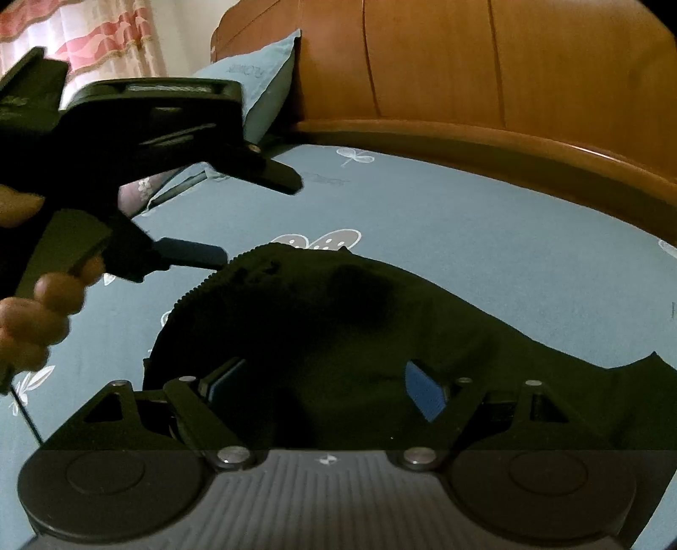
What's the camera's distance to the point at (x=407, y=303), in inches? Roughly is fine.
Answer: ~7 in.
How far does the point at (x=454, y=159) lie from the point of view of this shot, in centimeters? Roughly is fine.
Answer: ~41 cm.
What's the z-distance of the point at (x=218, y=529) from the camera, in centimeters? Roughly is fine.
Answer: ~4 cm.
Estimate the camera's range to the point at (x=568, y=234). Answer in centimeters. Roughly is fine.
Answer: ~24 cm.
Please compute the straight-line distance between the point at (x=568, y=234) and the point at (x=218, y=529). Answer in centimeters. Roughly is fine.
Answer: ~34 cm.
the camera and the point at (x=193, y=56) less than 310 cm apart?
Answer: Yes.
